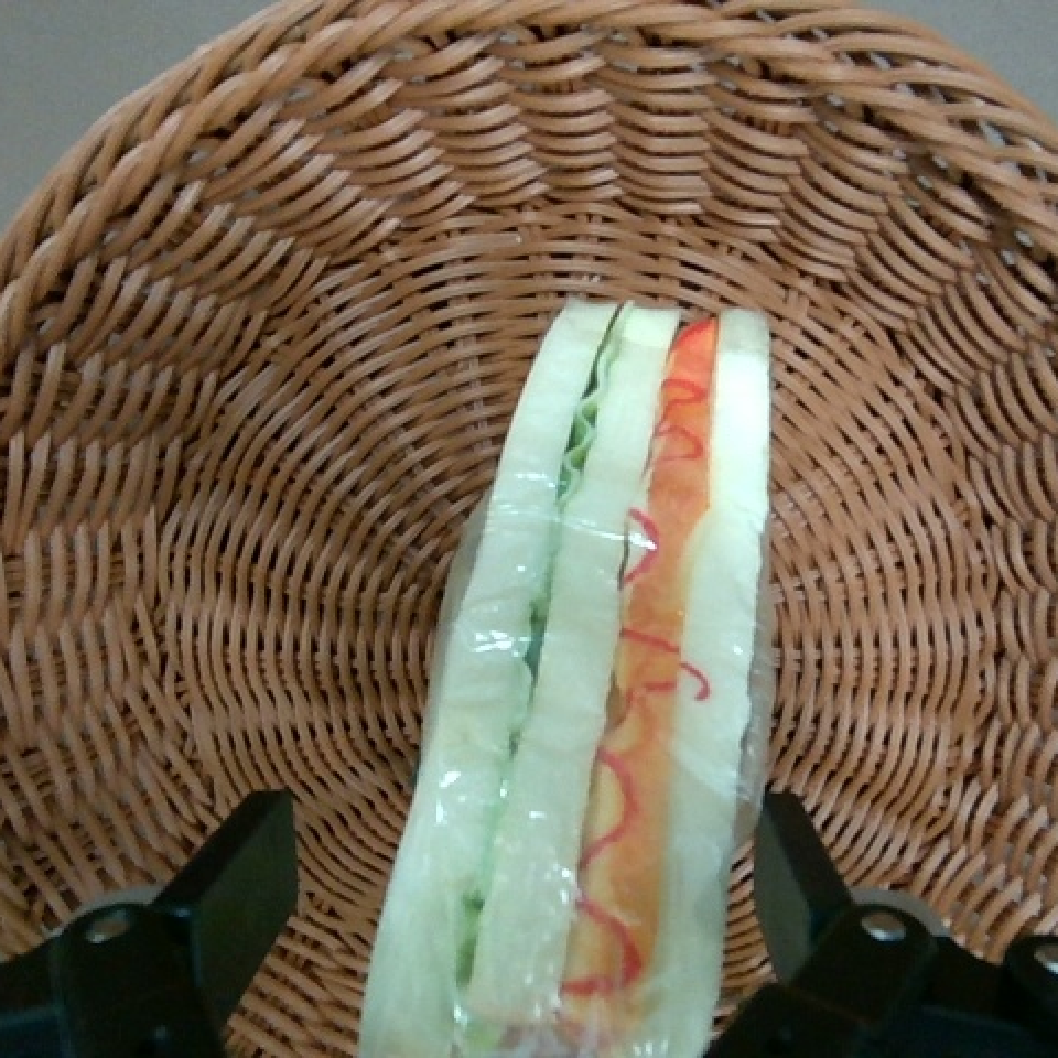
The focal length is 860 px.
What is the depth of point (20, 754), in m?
0.203
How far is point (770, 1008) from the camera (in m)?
0.086
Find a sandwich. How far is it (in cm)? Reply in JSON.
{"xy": [523, 893], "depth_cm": 11.8}
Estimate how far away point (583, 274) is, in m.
0.207
